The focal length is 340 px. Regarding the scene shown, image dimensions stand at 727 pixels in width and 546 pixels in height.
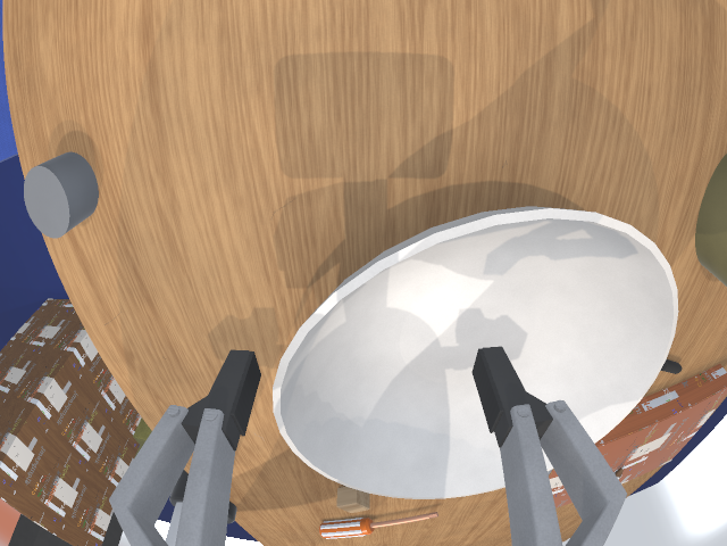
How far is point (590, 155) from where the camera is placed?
0.417ft

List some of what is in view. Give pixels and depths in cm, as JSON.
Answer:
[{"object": "book", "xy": [657, 428], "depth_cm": 21.4}, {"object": "plug", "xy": [671, 366], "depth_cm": 19.9}, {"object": "bowl", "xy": [427, 330], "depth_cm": 17.4}, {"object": "cylinder", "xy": [60, 193], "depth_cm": 11.0}, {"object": "cube", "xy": [352, 499], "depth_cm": 27.1}, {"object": "screwdriver", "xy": [362, 526], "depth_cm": 33.0}]

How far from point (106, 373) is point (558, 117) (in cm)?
162.2

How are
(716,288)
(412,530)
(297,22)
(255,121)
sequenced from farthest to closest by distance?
(412,530) → (716,288) → (255,121) → (297,22)

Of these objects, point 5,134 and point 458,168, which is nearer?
point 458,168

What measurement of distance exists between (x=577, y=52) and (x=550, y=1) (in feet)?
0.082

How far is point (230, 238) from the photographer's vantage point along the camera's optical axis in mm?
151

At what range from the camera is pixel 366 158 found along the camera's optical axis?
5.21 inches

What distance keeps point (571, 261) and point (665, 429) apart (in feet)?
0.897

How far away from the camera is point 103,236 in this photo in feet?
0.486

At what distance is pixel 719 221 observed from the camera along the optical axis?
12.0 cm

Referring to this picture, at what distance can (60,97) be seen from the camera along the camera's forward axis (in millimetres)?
106

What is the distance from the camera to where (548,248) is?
0.135 metres

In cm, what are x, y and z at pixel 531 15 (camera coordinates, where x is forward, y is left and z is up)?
(9.7, -6.7, 10.3)

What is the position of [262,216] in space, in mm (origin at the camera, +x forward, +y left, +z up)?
(145, 45, 25)

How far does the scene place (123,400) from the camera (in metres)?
1.204

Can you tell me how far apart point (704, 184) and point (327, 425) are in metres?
0.266
